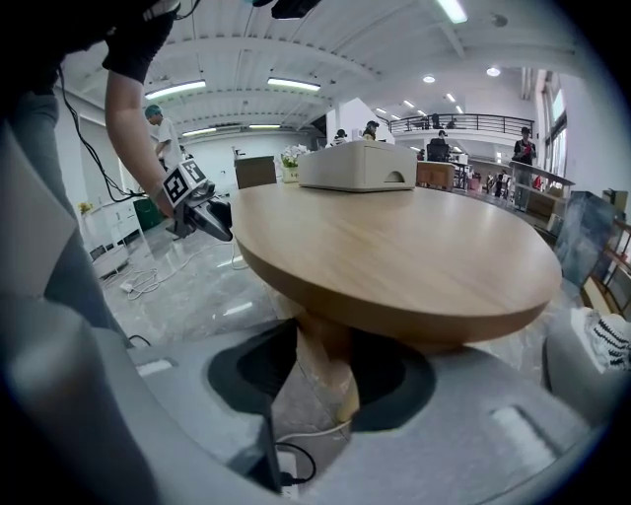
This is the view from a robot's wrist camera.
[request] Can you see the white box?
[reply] Yes.
